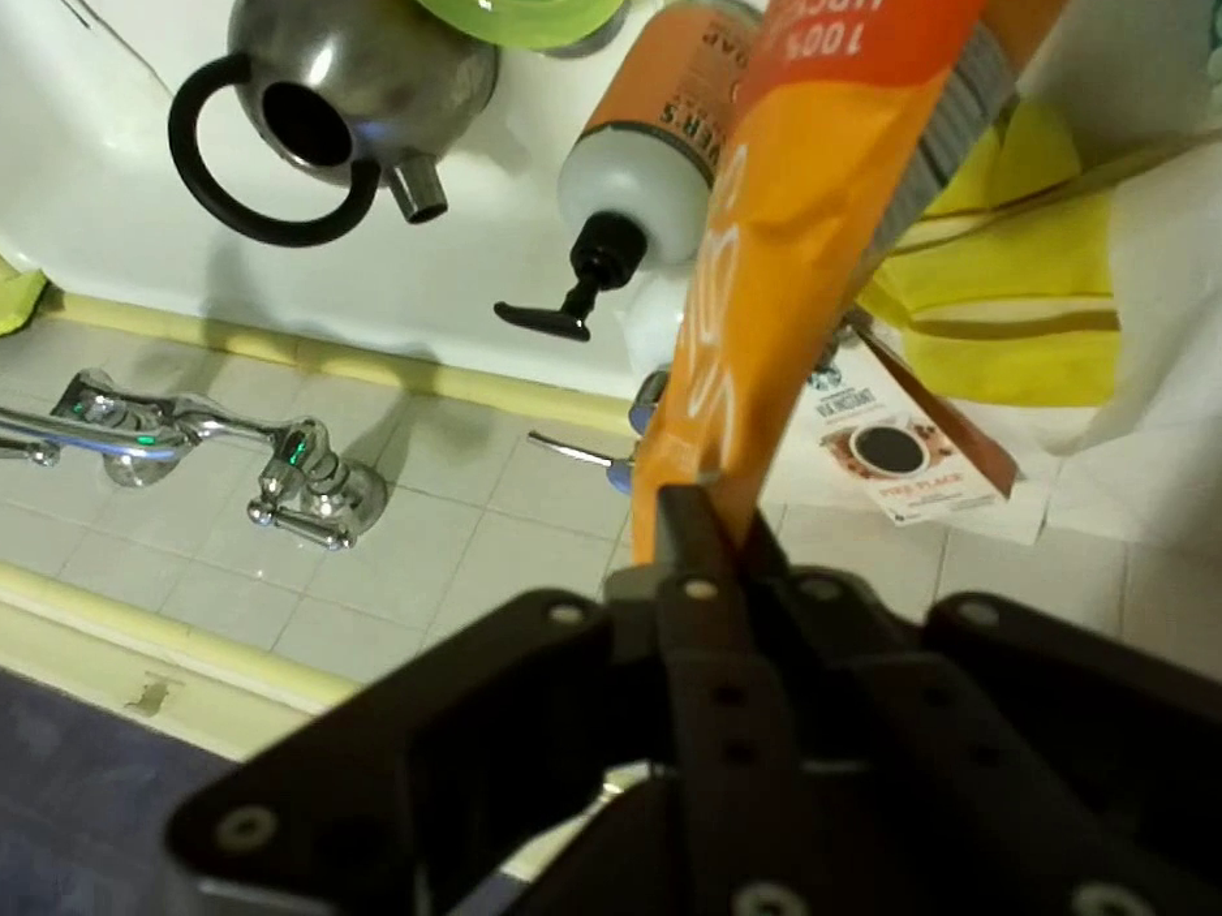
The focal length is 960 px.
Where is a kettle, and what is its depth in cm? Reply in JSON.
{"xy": [360, 77], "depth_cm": 64.9}
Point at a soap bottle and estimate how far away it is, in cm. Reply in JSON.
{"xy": [639, 171], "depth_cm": 37.9}
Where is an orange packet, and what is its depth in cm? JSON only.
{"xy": [807, 203], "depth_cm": 14.5}
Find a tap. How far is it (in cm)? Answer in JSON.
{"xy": [319, 500], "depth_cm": 72.7}
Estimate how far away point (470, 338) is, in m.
0.777
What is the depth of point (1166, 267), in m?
0.418
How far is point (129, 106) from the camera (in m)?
0.936
